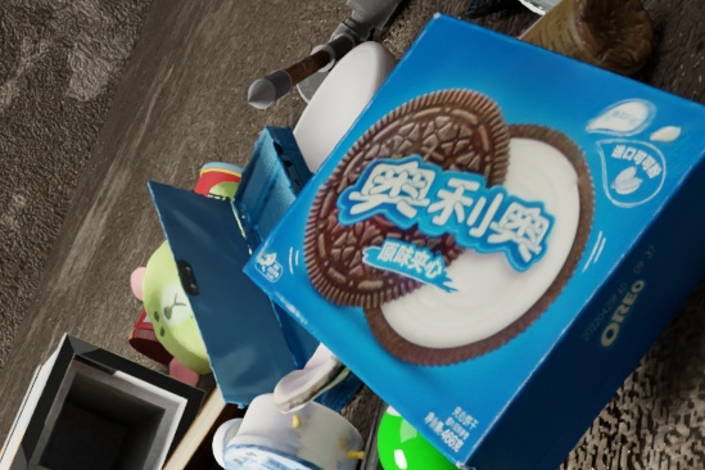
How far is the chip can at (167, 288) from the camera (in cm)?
126.5
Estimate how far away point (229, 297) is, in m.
0.837
